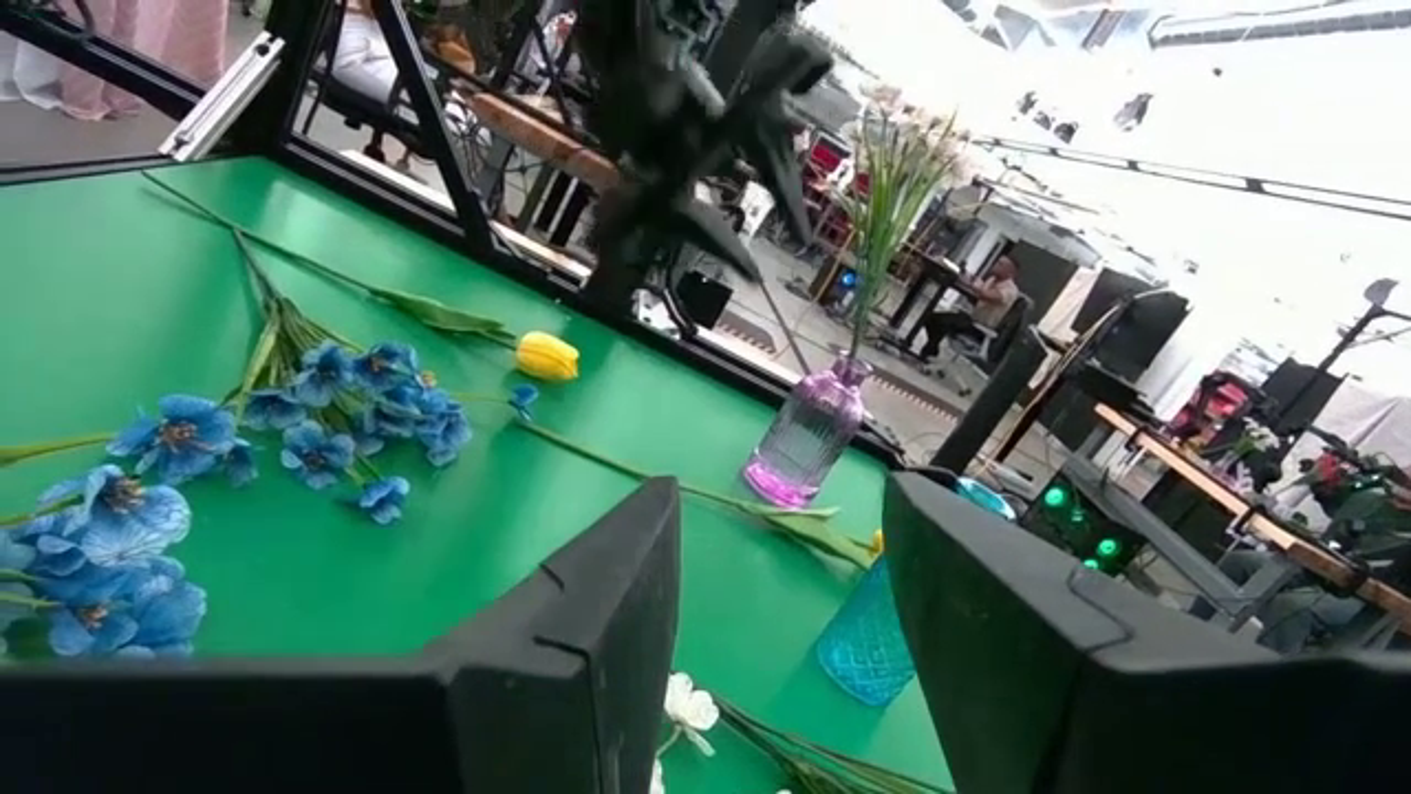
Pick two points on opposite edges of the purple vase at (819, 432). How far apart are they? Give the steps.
Physical span ≈ 6.0 cm
Edges: (781, 408), (844, 448)
Span in the image = √((844 − 781)² + (448 − 408)²) = 75 px
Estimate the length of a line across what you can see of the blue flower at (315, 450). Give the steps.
Physical span ≈ 3.1 cm
Edges: (287, 428), (341, 471)
Span in the image = √((341 − 287)² + (471 − 428)²) = 69 px
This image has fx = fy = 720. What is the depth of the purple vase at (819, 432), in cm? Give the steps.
Depth = focal length × physical span / span in the image = 720 × 6.0 / 75 = 57.6 cm
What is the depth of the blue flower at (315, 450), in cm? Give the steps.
Depth = focal length × physical span / span in the image = 720 × 3.1 / 69 = 32.3 cm
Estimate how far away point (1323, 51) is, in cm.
391.7
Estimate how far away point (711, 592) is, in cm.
42.6
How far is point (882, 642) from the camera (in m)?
0.394
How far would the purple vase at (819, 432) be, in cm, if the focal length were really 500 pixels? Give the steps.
Depth = focal length × physical span / span in the image = 500 × 6.0 / 75 = 40.0 cm
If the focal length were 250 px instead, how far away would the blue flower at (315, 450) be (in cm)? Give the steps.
Depth = focal length × physical span / span in the image = 250 × 3.1 / 69 = 11.2 cm
